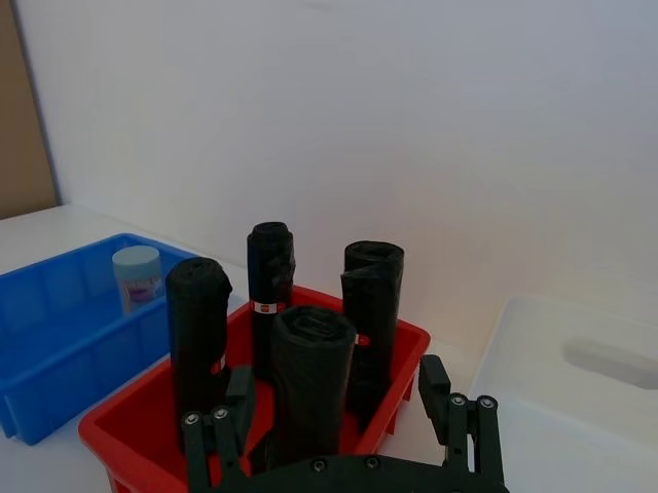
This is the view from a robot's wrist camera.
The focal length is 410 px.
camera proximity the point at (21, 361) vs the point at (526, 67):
The point at (526, 67)
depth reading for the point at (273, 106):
0.493 m
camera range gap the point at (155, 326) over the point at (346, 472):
0.294 m
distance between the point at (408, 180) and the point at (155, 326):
0.302 m
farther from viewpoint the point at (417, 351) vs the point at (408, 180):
The point at (408, 180)
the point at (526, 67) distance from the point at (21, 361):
0.560 m
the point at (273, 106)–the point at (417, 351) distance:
0.331 m
